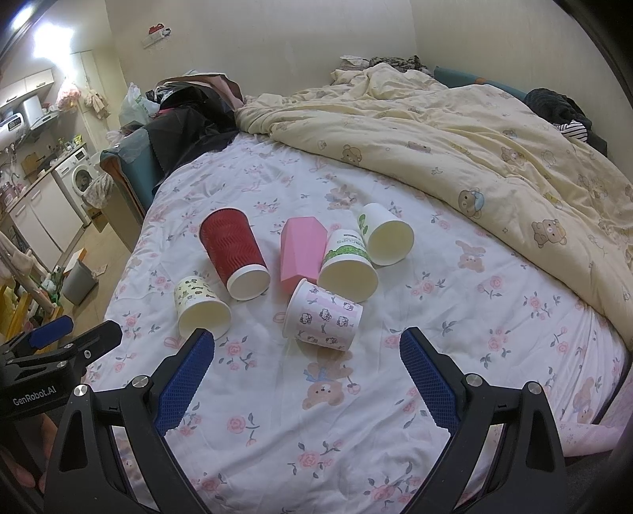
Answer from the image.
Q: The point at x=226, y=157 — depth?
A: 0.694 m
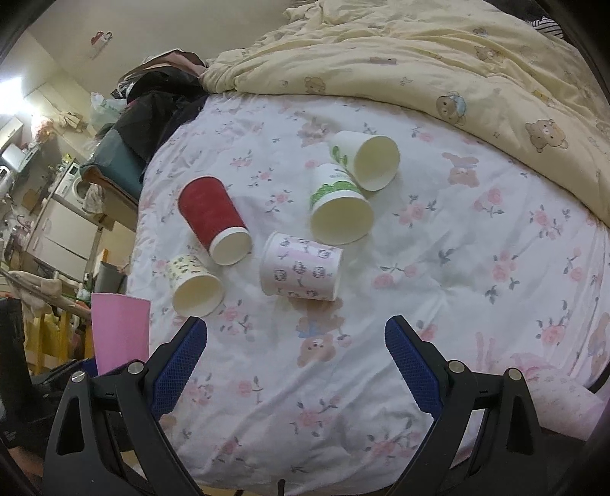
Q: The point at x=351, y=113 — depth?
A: 0.348 m
